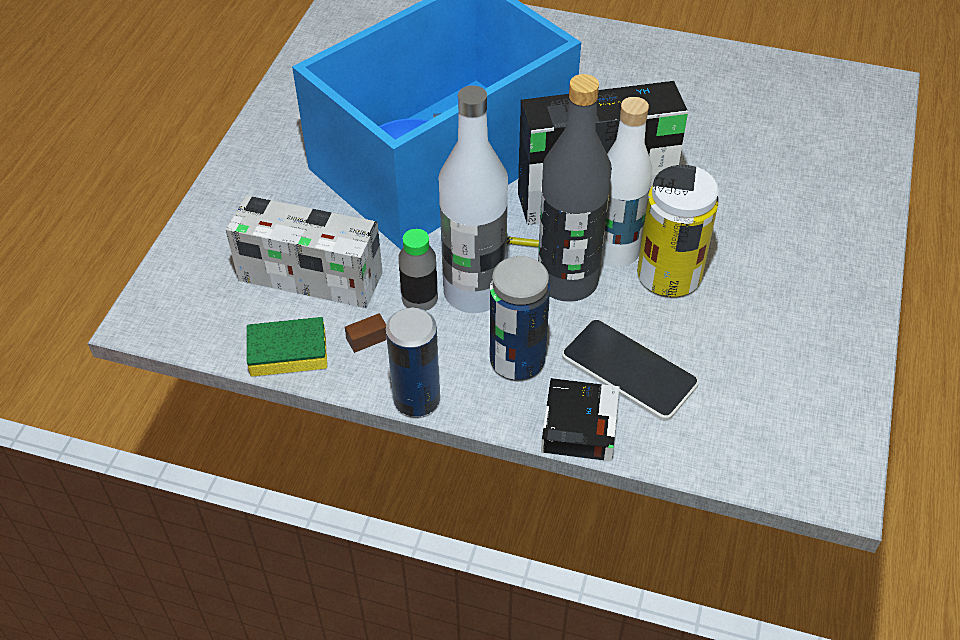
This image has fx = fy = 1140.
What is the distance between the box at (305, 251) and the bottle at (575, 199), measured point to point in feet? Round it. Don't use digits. One foot.
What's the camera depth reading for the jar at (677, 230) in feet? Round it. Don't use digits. Four feet.
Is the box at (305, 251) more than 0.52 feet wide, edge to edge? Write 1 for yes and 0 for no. 0
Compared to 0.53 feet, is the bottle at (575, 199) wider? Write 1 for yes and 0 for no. 0
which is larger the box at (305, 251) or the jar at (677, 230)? The box.
